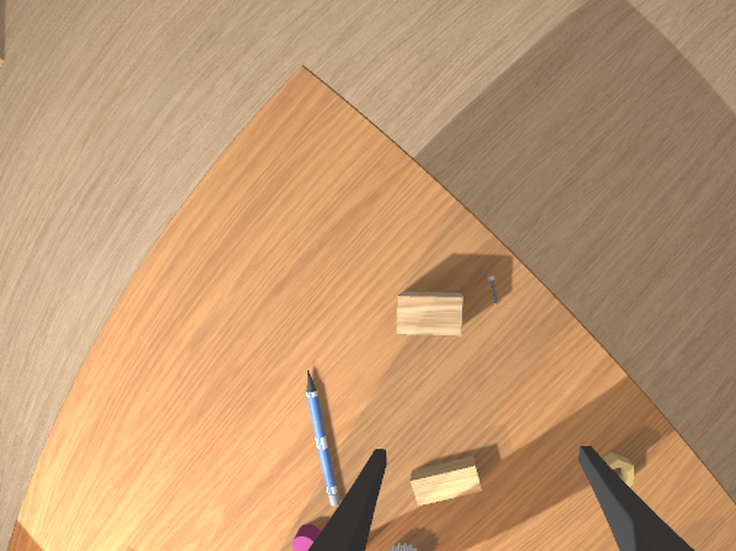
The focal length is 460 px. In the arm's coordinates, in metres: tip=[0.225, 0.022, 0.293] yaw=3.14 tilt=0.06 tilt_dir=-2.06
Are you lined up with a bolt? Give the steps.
Bolt: at (493, 289)
Going straight down, the gripper lands at: (455, 329)
Offset right in the image ≈ 0.036 m
Offset up in the image ≈ 0.039 m
Image right, in the arm's axes = (cos(yaw), sin(yaw)) = (cos(3.14), sin(3.14)) = (-1.000, 0.002)
Image up, in the arm's axes = (-sin(yaw), cos(yaw)) = (-0.002, -1.000)
Move = offset right × image right + offset up × image up = 0.036 × (-1.000, 0.002) + 0.039 × (-0.002, -1.000) = (-0.036, -0.039) m
Target = tip + move = (0.225, 0.022) + (-0.036, -0.039) = (0.189, -0.017) m
Distance to move = √((-0.036)² + (-0.039)²) = 0.053 m
Lined up (within 0.02 m)? 0.053 ≥ 0.02, so no
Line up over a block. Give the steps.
Block: at (430, 314)
Going straight down, the gripper lands at: (455, 329)
Offset right in the image ≈ -0.023 m
Offset up in the image ≈ 0.021 m
Image right, in the arm's axes = (cos(yaw), sin(yaw)) = (cos(3.14), sin(3.14)) = (-1.000, 0.002)
Image up, in the arm's axes = (-sin(yaw), cos(yaw)) = (-0.002, -1.000)
Move = offset right × image right + offset up × image up = -0.023 × (-1.000, 0.002) + 0.021 × (-0.002, -1.000) = (0.023, -0.021) m
Target = tip + move = (0.225, 0.022) + (0.023, -0.021) = (0.248, 0.001) m
Distance to move = √(0.023² + (-0.021)²) = 0.031 m
Lined up before the move (within 0.02 m)? 0.031 ≥ 0.02, so no
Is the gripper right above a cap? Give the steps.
Cap: at (305, 538)
Going straight down, the gripper lands at: (455, 329)
Offset right in the image ≈ -0.163 m
Offset up in the image ≈ -0.219 m
Image right, in the arm's axes = (cos(yaw), sin(yaw)) = (cos(3.14), sin(3.14)) = (-1.000, 0.002)
Image up, in the arm's axes = (-sin(yaw), cos(yaw)) = (-0.002, -1.000)
Move = offset right × image right + offset up × image up = -0.163 × (-1.000, 0.002) + (-0.219) × (-0.002, -1.000) = (0.163, 0.219) m
Target = tip + move = (0.225, 0.022) + (0.163, 0.219) = (0.388, 0.241) m
Distance to move = √(0.163² + 0.219²) = 0.273 m
Lined up (within 0.02 m)? 0.273 ≥ 0.02, so no
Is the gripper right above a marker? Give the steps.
Marker: at (322, 442)
Going straight down, the gripper lands at: (455, 329)
Offset right in the image ≈ -0.135 m
Offset up in the image ≈ -0.111 m
Image right, in the arm's axes = (cos(yaw), sin(yaw)) = (cos(3.14), sin(3.14)) = (-1.000, 0.002)
Image up, in the arm's axes = (-sin(yaw), cos(yaw)) = (-0.002, -1.000)
Move = offset right × image right + offset up × image up = -0.135 × (-1.000, 0.002) + (-0.111) × (-0.002, -1.000) = (0.135, 0.111) m
Target = tip + move = (0.225, 0.022) + (0.135, 0.111) = (0.360, 0.133) m
Distance to move = √(0.135² + 0.111²) = 0.175 m
Lined up (within 0.02 m)? 0.175 ≥ 0.02, so no
